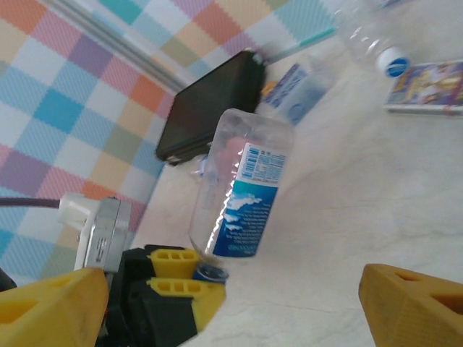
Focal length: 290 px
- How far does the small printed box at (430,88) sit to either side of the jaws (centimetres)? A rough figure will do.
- Right by 22 centimetres
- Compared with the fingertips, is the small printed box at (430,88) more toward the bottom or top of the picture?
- Top
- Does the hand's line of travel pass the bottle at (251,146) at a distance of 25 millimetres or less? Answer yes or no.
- Yes
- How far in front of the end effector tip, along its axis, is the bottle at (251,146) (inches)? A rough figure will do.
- Approximately 5 inches
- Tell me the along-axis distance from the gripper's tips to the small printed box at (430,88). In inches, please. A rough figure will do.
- Approximately 10 inches
